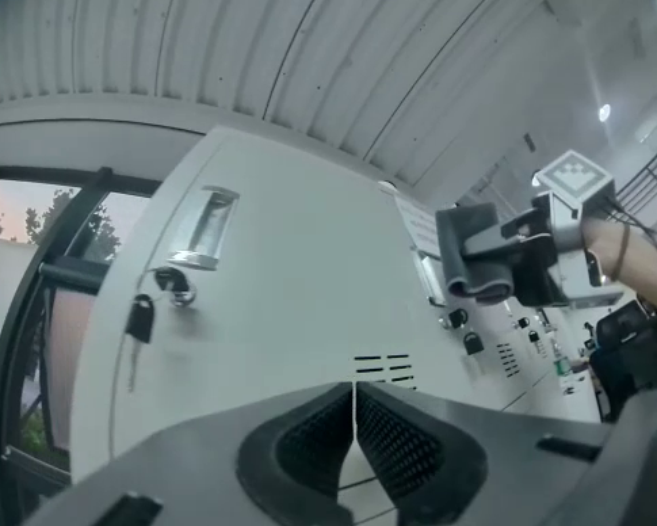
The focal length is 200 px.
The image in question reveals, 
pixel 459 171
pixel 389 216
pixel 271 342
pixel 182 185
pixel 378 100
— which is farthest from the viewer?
pixel 459 171

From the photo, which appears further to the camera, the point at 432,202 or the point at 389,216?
the point at 432,202

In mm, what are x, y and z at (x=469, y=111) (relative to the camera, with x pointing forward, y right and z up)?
(1041, 923, 1061)

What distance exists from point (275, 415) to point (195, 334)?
9.7cm

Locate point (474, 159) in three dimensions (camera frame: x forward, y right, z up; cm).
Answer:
(110.0, 95.5, 71.8)

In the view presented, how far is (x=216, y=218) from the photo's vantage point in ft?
0.634

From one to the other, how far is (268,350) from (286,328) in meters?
0.023

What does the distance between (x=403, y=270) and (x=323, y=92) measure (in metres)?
1.295

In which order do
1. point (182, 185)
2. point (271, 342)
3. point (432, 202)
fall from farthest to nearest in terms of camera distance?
point (432, 202)
point (182, 185)
point (271, 342)

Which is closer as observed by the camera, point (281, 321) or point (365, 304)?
point (281, 321)

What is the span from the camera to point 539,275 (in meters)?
0.164

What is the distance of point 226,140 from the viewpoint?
0.285 metres

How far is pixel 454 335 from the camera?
0.777 feet

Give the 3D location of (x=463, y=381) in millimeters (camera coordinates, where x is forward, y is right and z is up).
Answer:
(196, 165, -146)

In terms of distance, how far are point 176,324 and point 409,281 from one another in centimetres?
25.8

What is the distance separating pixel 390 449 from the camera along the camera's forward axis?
6.4 centimetres

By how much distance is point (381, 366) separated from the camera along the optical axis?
0.170m

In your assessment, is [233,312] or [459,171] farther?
[459,171]

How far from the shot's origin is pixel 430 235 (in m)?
0.373

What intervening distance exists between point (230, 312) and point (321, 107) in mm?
1410

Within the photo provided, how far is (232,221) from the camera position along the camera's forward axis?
0.657 ft

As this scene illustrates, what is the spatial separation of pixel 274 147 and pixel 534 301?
44.0 cm

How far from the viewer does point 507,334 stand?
1.014ft
